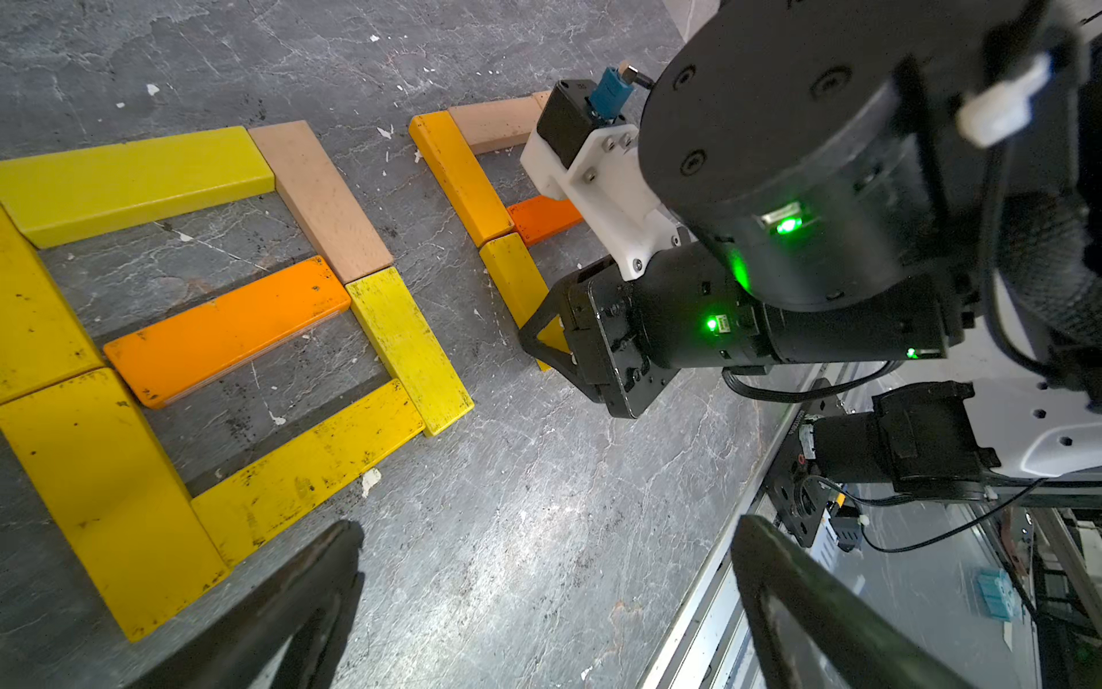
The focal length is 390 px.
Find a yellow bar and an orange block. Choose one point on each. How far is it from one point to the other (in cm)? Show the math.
Yellow bar: at (247, 510), depth ≈ 15.7 cm
Orange block: at (181, 352), depth ≈ 16.1 cm
Difference across the image ≈ 6.7 cm
Depth difference = 16.1 - 15.7 = 0.4 cm
Total distance = sqrt(difference across the image^2 + depth difference^2) = sqrt(6.7^2 + 0.4^2) = 6.7 cm
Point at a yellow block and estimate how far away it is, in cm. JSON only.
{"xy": [116, 180], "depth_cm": 16.5}
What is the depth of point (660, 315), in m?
0.172
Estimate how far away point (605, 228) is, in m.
0.180
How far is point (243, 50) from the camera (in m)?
0.224
